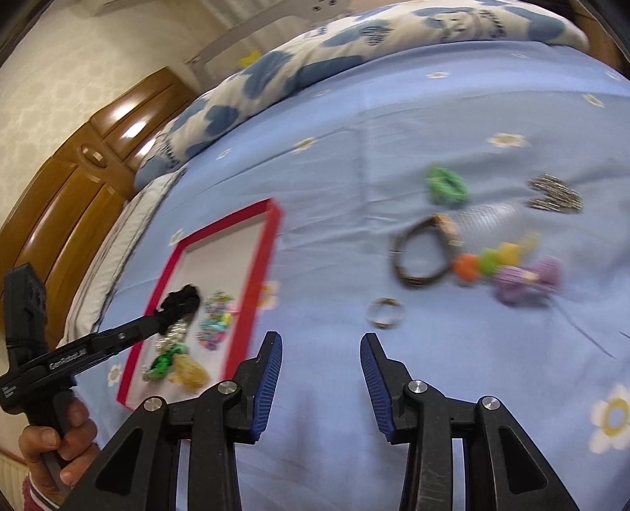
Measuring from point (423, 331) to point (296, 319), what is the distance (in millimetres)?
108

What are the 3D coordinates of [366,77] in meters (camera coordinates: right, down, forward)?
(0.132, -0.471, 0.548)

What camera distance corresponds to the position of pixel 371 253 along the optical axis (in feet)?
0.741

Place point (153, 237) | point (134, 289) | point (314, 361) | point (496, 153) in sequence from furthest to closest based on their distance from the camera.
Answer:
point (153, 237) → point (134, 289) → point (496, 153) → point (314, 361)

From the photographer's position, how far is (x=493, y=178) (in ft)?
0.667

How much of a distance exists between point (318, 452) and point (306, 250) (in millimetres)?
190

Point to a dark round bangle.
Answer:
[420, 258]

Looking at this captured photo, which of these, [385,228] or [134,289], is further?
[134,289]

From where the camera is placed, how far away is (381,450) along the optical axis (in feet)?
0.387

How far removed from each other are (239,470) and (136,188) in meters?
1.140

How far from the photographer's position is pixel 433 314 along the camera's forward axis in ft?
0.536

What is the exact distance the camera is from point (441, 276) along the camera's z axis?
0.177 m

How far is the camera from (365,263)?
8.74 inches

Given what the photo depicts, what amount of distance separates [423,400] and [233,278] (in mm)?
267

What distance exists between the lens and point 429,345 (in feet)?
0.493

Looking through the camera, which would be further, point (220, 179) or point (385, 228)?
point (220, 179)

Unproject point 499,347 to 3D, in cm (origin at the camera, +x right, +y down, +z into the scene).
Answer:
(11.8, 5.6, 12.4)

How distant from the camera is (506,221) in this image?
17.3 centimetres
